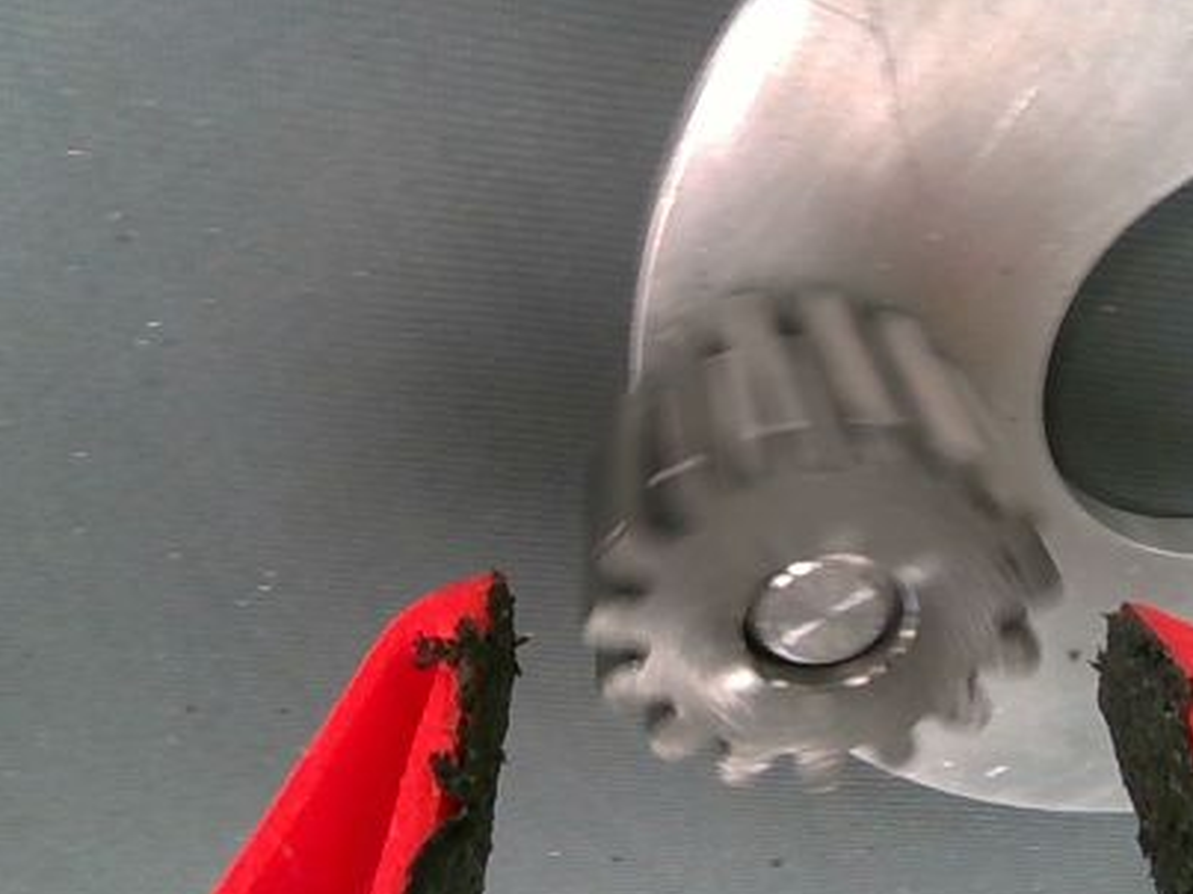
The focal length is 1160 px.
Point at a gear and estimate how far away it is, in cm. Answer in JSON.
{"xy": [812, 560], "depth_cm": 9.3}
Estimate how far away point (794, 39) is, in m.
0.11
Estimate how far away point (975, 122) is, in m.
0.11
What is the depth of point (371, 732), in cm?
7.2
